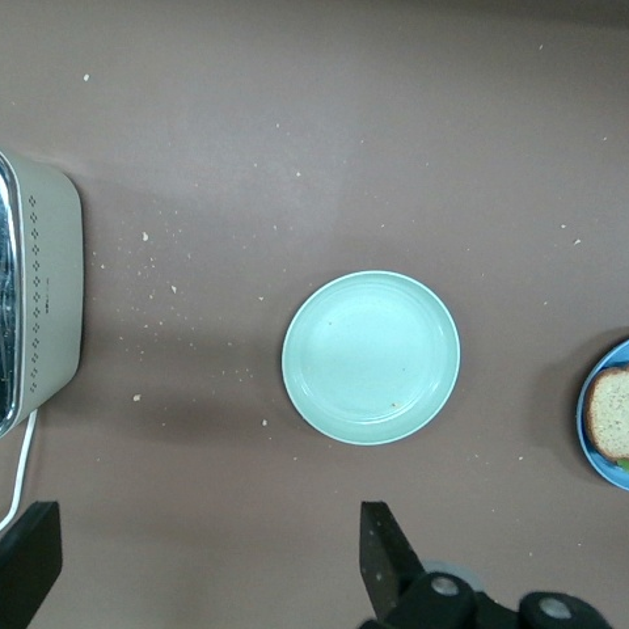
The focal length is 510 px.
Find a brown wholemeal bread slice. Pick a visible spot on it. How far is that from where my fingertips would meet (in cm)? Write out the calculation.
Where the fingertips would meet: at (212, 512), depth ≈ 16.4 cm
Brown wholemeal bread slice: at (623, 396), depth ≈ 54.5 cm
Ahead = object depth − fingertip depth = 54.5 − 16.4 = 38.1 cm
Right of the fingertips ≈ 42.1 cm
Down from the fingertips ≈ 2.0 cm
Distance = √(ahead² + right² + down²) = √(38.1² + 42.1² + 2.0²) = 56.8 cm
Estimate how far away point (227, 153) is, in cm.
55.2
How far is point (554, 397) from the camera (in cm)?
59.6
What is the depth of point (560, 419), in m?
0.601
